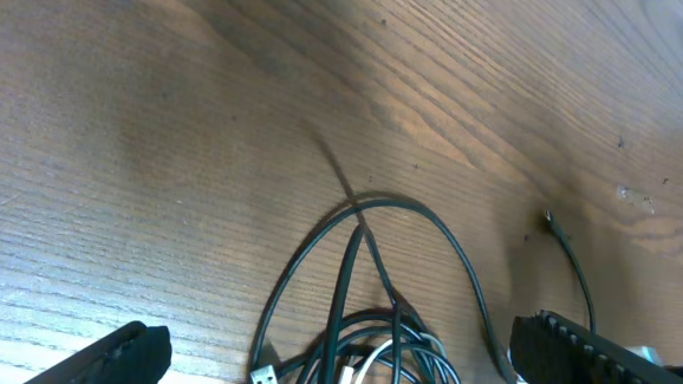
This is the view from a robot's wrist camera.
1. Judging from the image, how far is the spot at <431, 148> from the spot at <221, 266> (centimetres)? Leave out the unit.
16.4
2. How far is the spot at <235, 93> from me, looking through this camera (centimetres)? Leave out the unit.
20.8
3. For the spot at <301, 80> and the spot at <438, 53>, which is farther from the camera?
spot at <438, 53>
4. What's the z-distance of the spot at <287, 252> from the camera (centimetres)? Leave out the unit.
22.6
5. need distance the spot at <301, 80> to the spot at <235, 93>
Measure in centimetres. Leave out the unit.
4.1
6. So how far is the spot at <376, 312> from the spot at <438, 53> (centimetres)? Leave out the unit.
18.8
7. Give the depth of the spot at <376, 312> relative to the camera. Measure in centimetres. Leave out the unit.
25.8
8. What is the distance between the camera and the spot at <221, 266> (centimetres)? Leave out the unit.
20.7
